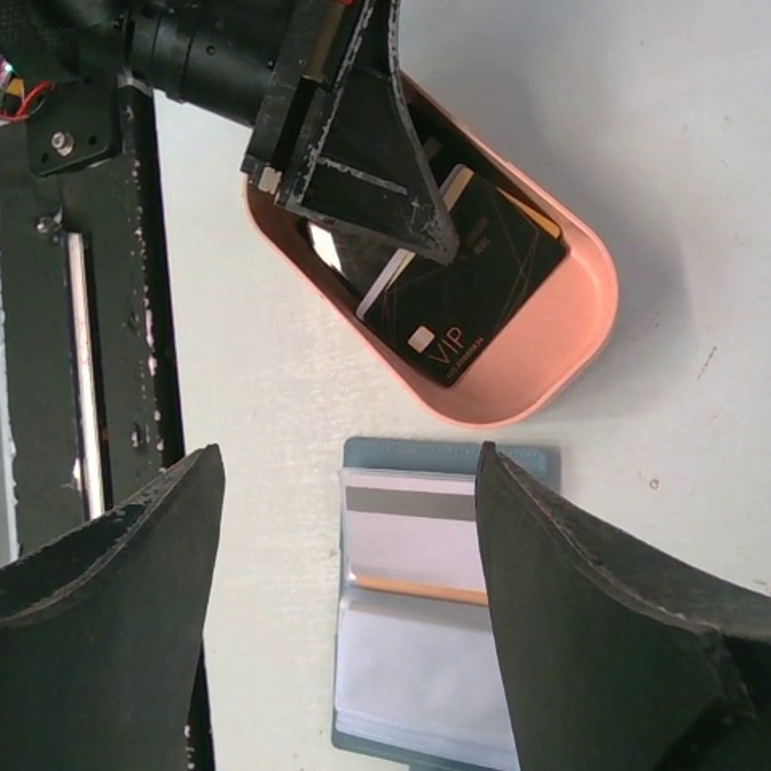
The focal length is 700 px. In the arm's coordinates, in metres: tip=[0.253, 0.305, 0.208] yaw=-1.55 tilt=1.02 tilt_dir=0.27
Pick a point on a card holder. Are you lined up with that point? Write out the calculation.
Card holder: pixel (440, 458)
Where the gripper would land if it went straight down: (505, 449)
Error right in the image: about -0.030 m
Error up in the image: about -0.004 m
Image right, in the arm's axes = (cos(yaw), sin(yaw)) = (cos(-1.55), sin(-1.55)) = (0.021, -1.000)
Image up, in the arm's axes = (-sin(yaw), cos(yaw)) = (1.000, 0.021)
Move = error right * image right + error up * image up = -0.030 * (0.021, -1.000) + (-0.004) * (1.000, 0.021) = (-0.005, 0.030) m
New position = tip + move = (0.253, 0.305) + (-0.005, 0.030) = (0.248, 0.335) m
Distance to move = sqrt((-0.005)^2 + 0.030^2) = 0.030 m
Lined up (within 0.02 m)? 0.030 >= 0.02, so no
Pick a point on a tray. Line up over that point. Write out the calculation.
Tray: pixel (587, 330)
Where the gripper would land if it went straight down: (505, 449)
Error right in the image: about 0.040 m
Error up in the image: about 0.054 m
Image right, in the arm's axes = (cos(yaw), sin(yaw)) = (cos(-1.55), sin(-1.55)) = (0.021, -1.000)
Image up, in the arm's axes = (-sin(yaw), cos(yaw)) = (1.000, 0.021)
Move = error right * image right + error up * image up = 0.040 * (0.021, -1.000) + 0.054 * (1.000, 0.021) = (0.055, -0.039) m
New position = tip + move = (0.253, 0.305) + (0.055, -0.039) = (0.308, 0.266) m
Distance to move = sqrt(0.055^2 + (-0.039)^2) = 0.067 m
Already lined up (within 0.02 m)? 0.067 >= 0.02, so no
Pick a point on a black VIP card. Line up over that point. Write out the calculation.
Black VIP card: pixel (479, 281)
Where the gripper would land if it went straight down: (505, 449)
Error right in the image: about -0.007 m
Error up in the image: about 0.079 m
Image right, in the arm's axes = (cos(yaw), sin(yaw)) = (cos(-1.55), sin(-1.55)) = (0.021, -1.000)
Image up, in the arm's axes = (-sin(yaw), cos(yaw)) = (1.000, 0.021)
Move = error right * image right + error up * image up = -0.007 * (0.021, -1.000) + 0.079 * (1.000, 0.021) = (0.079, 0.009) m
New position = tip + move = (0.253, 0.305) + (0.079, 0.009) = (0.332, 0.314) m
Distance to move = sqrt(0.079^2 + 0.009^2) = 0.080 m
Already lined up (within 0.02 m)? 0.080 >= 0.02, so no
